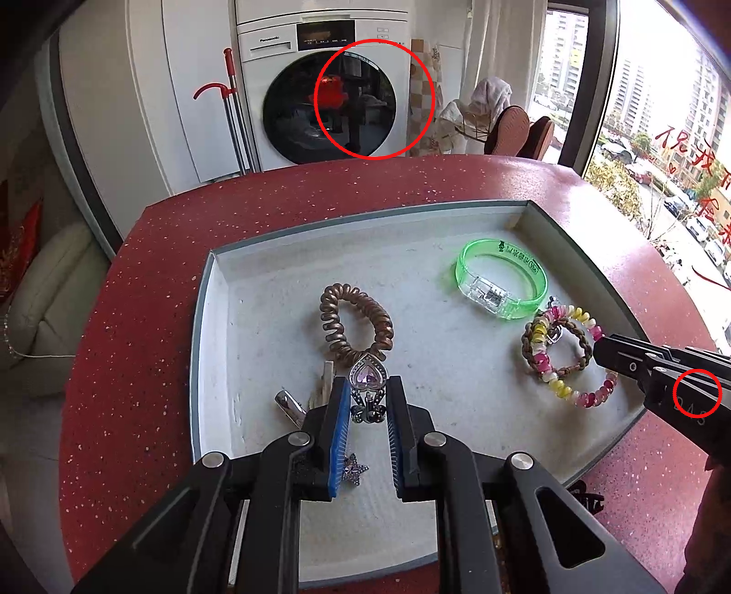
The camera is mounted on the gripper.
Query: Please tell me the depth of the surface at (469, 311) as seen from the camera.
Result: 7.3 inches
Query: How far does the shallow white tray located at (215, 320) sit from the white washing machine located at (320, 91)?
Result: 38.2 inches
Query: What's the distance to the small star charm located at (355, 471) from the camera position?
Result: 4.8 inches
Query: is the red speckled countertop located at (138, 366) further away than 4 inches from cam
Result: Yes
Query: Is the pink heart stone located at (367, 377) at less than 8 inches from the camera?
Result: Yes
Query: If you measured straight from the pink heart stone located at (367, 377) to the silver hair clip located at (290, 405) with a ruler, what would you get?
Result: 1.8 inches
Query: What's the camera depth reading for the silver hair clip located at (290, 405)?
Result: 5.5 inches
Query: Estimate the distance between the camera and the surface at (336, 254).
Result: 8.5 inches
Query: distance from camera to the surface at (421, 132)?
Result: 40.4 inches
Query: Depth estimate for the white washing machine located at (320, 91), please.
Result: 29.6 inches
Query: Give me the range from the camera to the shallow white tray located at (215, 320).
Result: 6.6 inches
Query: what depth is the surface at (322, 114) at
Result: 32.9 inches
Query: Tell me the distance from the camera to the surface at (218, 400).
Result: 5.5 inches
